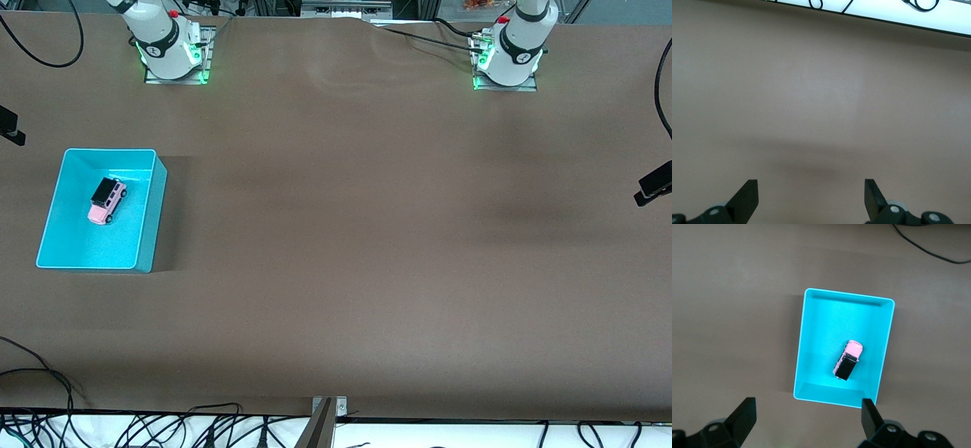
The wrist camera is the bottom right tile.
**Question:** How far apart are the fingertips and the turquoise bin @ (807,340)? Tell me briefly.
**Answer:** I estimate 43.9 cm.

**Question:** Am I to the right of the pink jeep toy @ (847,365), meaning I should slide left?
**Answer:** no

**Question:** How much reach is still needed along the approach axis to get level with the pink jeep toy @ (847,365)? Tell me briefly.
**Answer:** Still 39.1 cm.

